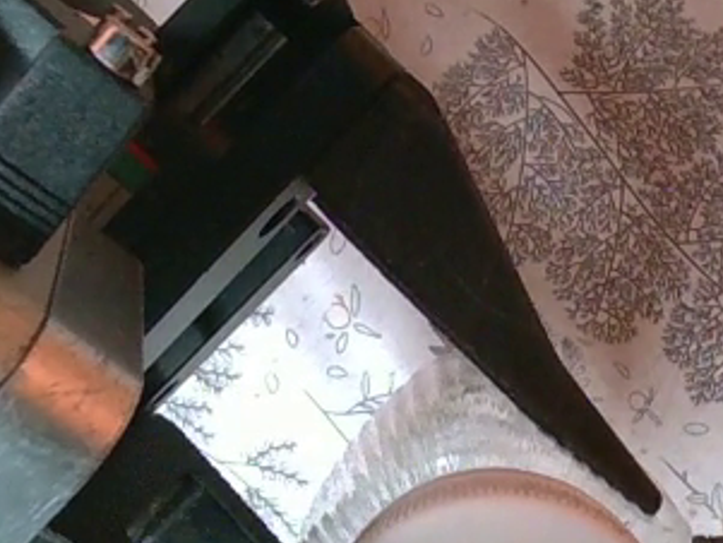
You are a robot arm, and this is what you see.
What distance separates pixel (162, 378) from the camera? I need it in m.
About 0.174 metres.
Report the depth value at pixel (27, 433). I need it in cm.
About 6.9 centimetres.
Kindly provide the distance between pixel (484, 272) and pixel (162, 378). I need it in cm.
About 7.0 centimetres.
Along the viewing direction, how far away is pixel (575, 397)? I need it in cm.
About 13.9 centimetres.
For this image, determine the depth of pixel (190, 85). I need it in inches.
About 5.1 inches.
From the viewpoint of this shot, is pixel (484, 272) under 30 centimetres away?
Yes.
